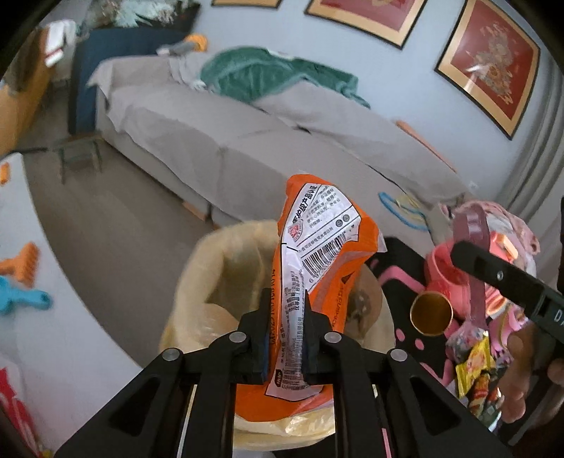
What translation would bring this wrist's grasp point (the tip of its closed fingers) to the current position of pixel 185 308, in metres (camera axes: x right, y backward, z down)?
(-0.076, -0.022, 0.020)

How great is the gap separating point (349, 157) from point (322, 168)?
32.4cm

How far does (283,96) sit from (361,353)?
1285 mm

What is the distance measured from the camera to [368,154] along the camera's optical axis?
3.344 feet

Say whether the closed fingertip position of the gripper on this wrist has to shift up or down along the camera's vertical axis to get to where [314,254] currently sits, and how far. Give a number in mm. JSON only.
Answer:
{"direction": "up", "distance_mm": 27}

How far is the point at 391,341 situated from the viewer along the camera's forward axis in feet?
0.644

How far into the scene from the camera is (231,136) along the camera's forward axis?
0.718 meters

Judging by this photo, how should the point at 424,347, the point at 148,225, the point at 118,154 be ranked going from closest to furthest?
the point at 424,347 < the point at 148,225 < the point at 118,154

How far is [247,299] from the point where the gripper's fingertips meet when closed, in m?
0.128

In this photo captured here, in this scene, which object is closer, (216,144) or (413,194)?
(216,144)

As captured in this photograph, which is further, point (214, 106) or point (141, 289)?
point (214, 106)

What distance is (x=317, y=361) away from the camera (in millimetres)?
68

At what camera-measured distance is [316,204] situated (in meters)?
0.112

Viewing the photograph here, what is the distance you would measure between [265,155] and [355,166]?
449 millimetres

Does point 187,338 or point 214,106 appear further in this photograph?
point 214,106

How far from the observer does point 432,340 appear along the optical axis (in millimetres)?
248

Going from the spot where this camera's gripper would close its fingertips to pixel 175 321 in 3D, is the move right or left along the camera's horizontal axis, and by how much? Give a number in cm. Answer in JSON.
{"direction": "left", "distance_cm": 8.1}

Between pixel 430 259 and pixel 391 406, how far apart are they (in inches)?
15.34

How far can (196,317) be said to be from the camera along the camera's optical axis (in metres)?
0.154

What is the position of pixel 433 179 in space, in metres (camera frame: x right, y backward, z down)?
(0.818, -0.931, -0.318)

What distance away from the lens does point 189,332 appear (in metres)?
0.140

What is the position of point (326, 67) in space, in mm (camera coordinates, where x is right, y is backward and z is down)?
(271, -1013, -1059)

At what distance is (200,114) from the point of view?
0.779m

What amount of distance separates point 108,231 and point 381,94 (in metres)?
1.602

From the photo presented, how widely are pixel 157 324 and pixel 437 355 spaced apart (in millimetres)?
742

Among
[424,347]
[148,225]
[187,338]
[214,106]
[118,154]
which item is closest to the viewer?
[187,338]

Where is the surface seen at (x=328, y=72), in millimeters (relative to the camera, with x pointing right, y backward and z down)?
(277, -1012, -1010)
